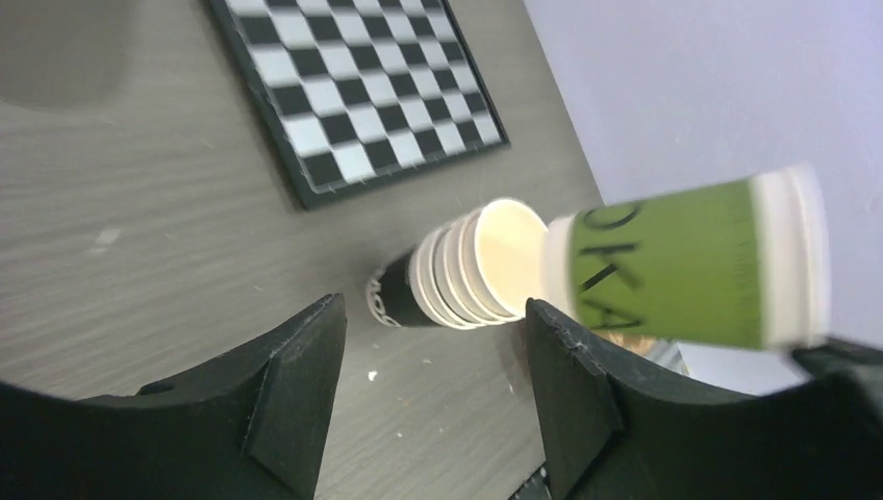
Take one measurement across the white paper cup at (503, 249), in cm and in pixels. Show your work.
Real size ≈ 8.6 cm
Endpoints: (499, 315), (507, 199)
Apparent size = √((507 - 499)² + (315 - 199)²) = 116 px
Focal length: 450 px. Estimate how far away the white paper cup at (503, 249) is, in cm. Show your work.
Distance = focal length × real size / apparent size = 450 × 8.6 / 116 = 33.4 cm
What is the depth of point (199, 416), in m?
0.060
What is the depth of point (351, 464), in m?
0.393
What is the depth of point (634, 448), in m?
0.067
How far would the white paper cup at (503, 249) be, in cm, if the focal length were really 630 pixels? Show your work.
Distance = focal length × real size / apparent size = 630 × 8.6 / 116 = 46.7 cm
